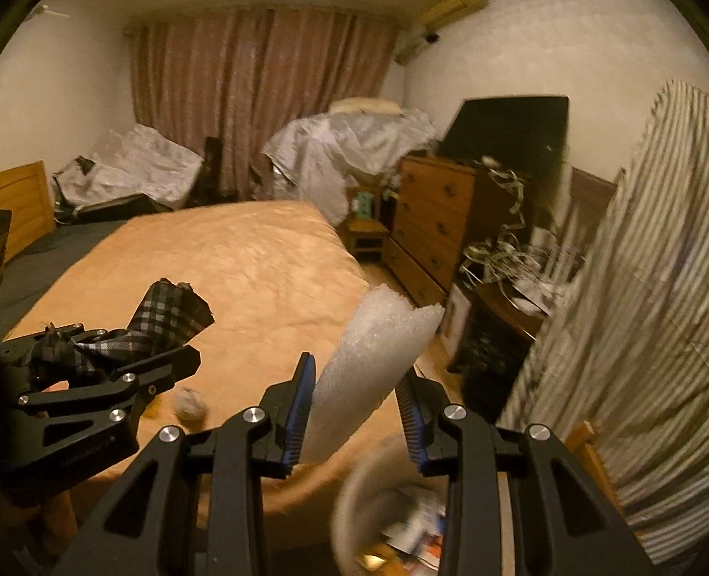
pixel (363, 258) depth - 2109 millimetres
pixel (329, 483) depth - 290 millimetres
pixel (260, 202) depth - 1450 millimetres
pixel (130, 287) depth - 619 millimetres
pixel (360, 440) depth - 322 millimetres
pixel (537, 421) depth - 563 millimetres
